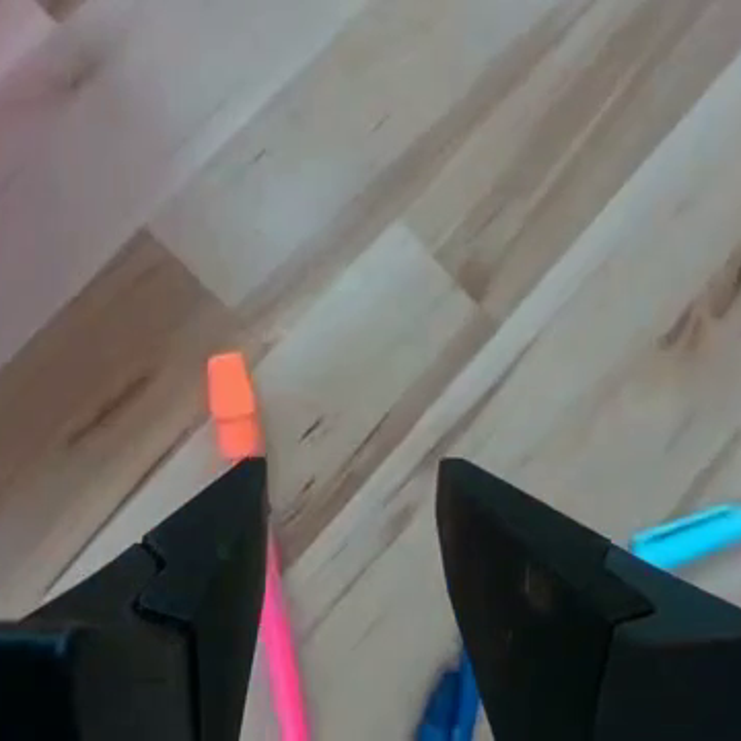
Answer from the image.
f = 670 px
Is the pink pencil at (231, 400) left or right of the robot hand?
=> Left.
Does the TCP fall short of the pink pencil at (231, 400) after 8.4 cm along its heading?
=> Nope.
